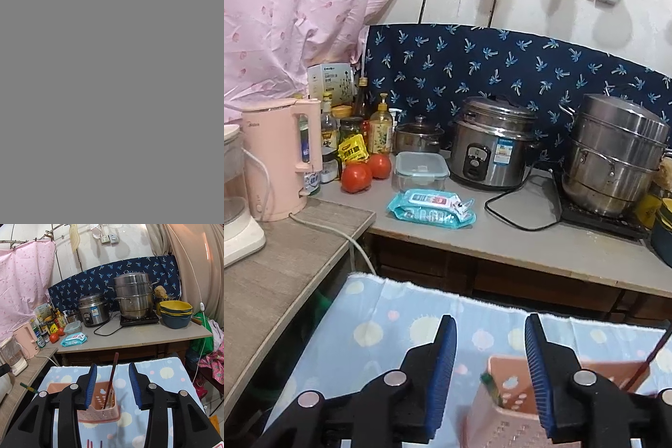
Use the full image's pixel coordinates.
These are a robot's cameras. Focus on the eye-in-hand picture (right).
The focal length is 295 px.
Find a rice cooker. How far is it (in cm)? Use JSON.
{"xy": [492, 148], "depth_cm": 79.8}
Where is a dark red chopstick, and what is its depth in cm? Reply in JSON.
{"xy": [656, 351], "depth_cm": 27.6}
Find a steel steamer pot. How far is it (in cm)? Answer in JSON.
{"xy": [616, 162], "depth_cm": 69.8}
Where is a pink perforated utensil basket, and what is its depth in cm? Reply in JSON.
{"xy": [513, 428], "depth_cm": 22.5}
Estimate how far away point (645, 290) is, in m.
0.632
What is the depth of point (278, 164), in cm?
45.9
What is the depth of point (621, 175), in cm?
71.8
